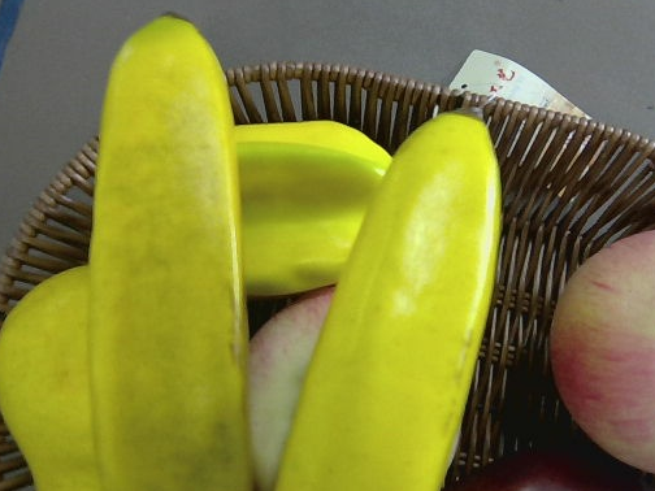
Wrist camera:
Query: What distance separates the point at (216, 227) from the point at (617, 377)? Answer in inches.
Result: 5.0 in.
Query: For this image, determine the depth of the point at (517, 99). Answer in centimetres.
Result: 25.8 cm.
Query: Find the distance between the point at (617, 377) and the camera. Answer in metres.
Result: 0.180 m.
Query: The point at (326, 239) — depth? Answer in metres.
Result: 0.195 m.
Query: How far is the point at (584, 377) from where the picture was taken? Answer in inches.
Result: 7.5 in.
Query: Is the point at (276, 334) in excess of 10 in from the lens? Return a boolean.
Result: False
